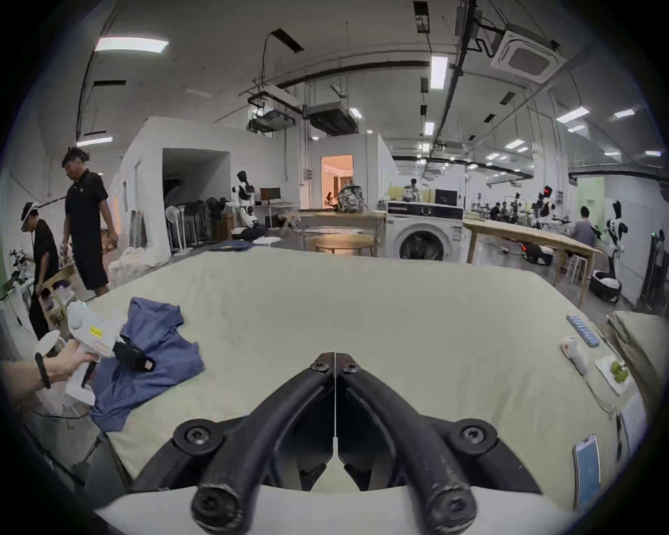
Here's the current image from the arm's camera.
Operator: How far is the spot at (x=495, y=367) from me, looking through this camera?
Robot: About 0.29 meters
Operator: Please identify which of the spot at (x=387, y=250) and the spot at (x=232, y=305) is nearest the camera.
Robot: The spot at (x=232, y=305)
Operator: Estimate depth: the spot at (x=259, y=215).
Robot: About 5.51 meters
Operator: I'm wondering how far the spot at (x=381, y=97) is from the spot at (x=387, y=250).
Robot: About 7.80 meters
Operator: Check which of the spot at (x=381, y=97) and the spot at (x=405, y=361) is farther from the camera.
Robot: The spot at (x=381, y=97)
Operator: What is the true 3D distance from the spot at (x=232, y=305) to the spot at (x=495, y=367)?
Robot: About 0.71 meters
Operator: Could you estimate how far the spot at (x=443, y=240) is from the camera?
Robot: About 1.35 meters
